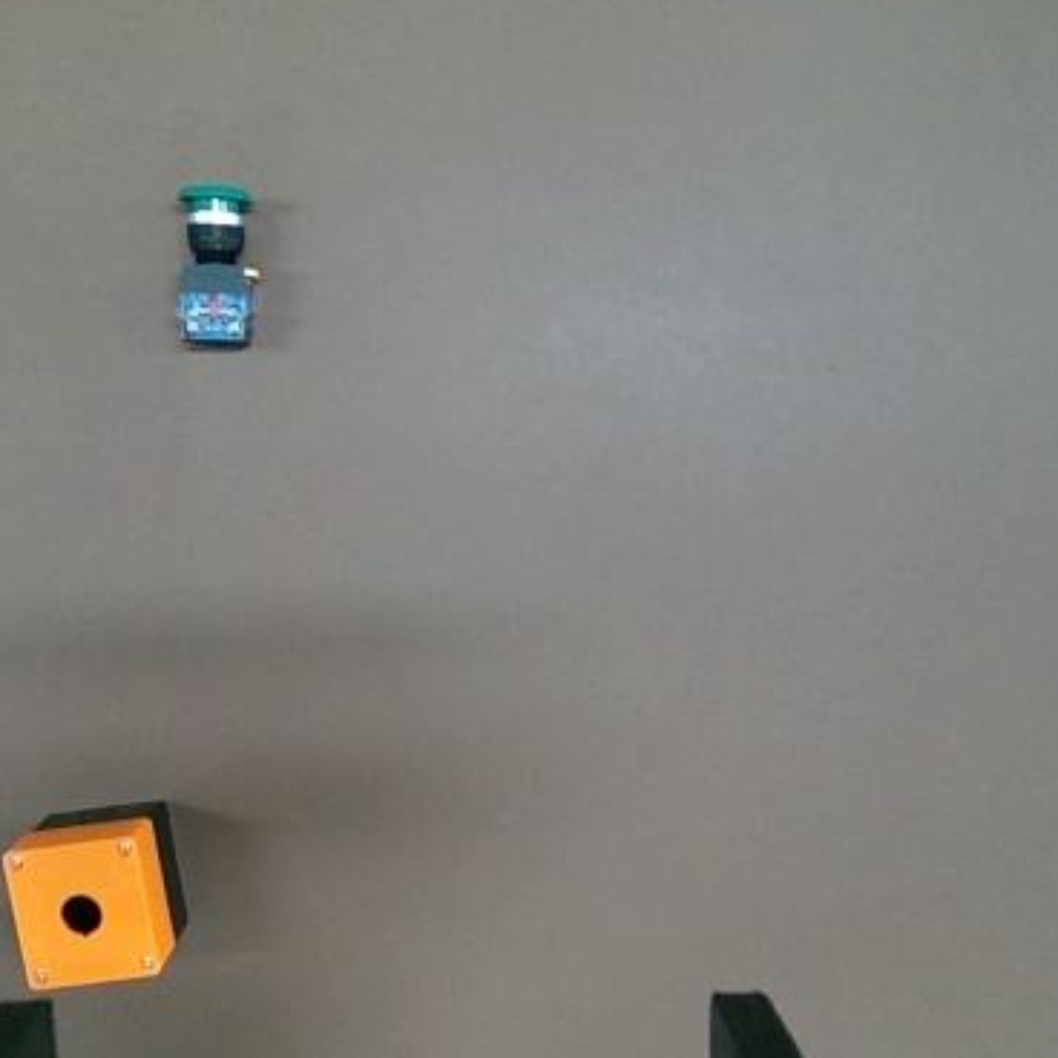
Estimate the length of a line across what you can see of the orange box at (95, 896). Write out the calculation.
Actual size ≈ 9.0 cm
Edge pixels: (83, 813), (107, 978)
Size in pixels = sqrt((107 - 83)^2 + (978 - 813)^2) = 167 px
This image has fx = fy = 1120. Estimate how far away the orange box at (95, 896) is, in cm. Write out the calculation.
Depth = focal length * actual size / size in pixels = 1120 * 9.0 / 167 = 60.4 cm
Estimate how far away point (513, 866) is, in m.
0.646
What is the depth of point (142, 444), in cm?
61.2
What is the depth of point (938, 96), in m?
0.577
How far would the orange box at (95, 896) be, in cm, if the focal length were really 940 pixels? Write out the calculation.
Depth = focal length * actual size / size in pixels = 940 * 9.0 / 167 = 50.7 cm
